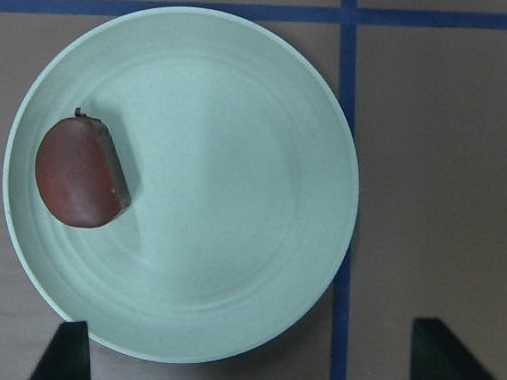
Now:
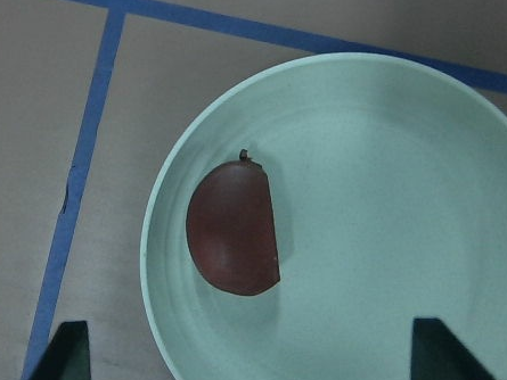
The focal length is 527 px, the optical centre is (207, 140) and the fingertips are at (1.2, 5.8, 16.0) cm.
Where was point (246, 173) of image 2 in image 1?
[79, 126]
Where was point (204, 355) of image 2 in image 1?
[83, 290]
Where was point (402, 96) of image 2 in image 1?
[207, 39]
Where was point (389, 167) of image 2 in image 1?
[209, 101]
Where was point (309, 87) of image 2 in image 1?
[126, 45]
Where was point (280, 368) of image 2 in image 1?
[151, 286]
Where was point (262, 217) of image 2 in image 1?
[96, 160]
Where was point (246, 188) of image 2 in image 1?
[78, 138]
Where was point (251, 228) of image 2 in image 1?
[88, 170]
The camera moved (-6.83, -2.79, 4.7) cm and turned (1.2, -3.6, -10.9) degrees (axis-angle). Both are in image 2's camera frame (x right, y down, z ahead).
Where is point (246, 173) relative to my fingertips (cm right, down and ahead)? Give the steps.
Match in image 1: (79, 126)
Lens distortion: small
With the camera's turn undone = (79, 126) rotated by (-1.2, 3.6, 10.9) degrees = (117, 117)
Disparity in x = 117 − 246 = -129 px
Pixels from centre = 117 − 207 = -90 px
Depth = (focal length × move right − pixels from centre × move ahead) / disparity = (527 × (-6.83) − (-90) × 4.7) / (-129) = (-3599.41 − (-423)) / (-129) = -3176.41 / (-129) = 24.6 cm
Right of the camera = (x − centre x) × depth / focal length = (246 − 207) × 24.6 / 527 = 1.8 cm
Down from the camera = (y − centre y) × depth / focal length = (173 − 140) × 24.6 / 527 = 1.5 cm
From the fingertips = (right, down, depth) − fingertips = (1.8, 1.5, 24.6) − (1.2, 5.8, 16.0) = (0.6, -4.3, 8.6) cm
Is that point where the fingertips would close? no
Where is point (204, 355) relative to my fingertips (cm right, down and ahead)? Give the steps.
Match in image 1: (83, 290)
Lens distortion: small
With the camera's turn undone = (83, 290) rotated by (-1.2, 3.6, 10.9) degrees = (90, 277)
Disparity in x = 90 − 204 = -114 px
Pixels from centre = 90 − 207 = -117 px
Depth = (focal length × move right − pixels from centre × move ahead) / disparity = (527 × (-6.83) − (-117) × 4.7) / (-114) = (-3599.41 − (-549.9)) / (-114) = -3049.51 / (-114) = 26.8 cm
Right of the camera = (x − centre x) × depth / focal length = (204 − 207) × 26.8 / 527 = -0.2 cm
Down from the camera = (y − centre y) × depth / focal length = (355 − 140) × 26.8 / 527 = 10.9 cm
From the fingertips = (right, down, depth) − fingertips = (-0.2, 10.9, 26.8) − (1.2, 5.8, 16.0) = (-1.4, 5.1, 10.8) cm
Is that point where the fingertips would close? no
